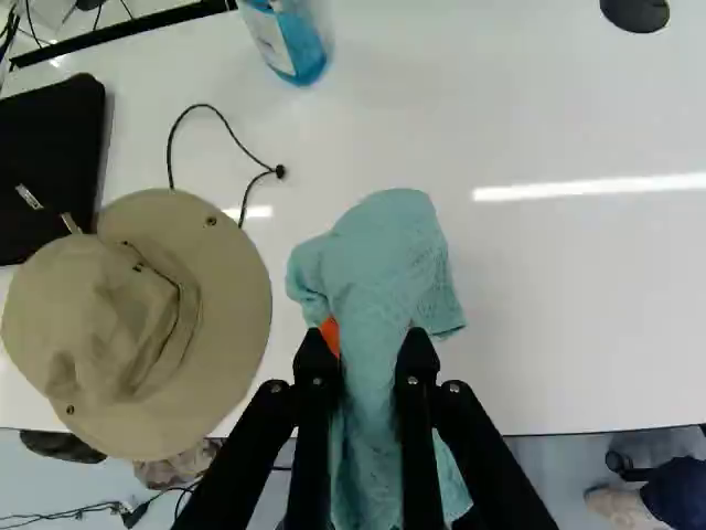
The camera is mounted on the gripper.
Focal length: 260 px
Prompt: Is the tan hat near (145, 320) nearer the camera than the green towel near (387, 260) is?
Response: No

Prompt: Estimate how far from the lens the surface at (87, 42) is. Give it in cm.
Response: 41.9 cm from the camera.

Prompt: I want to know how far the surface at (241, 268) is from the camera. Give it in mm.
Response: Its depth is about 325 mm.

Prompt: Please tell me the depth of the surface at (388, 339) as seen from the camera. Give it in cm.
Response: The depth is 11.7 cm.

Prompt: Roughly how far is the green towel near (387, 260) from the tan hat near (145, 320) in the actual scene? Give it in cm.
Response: They're about 26.5 cm apart.

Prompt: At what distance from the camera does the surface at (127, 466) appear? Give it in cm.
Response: I'd say 109.9 cm.

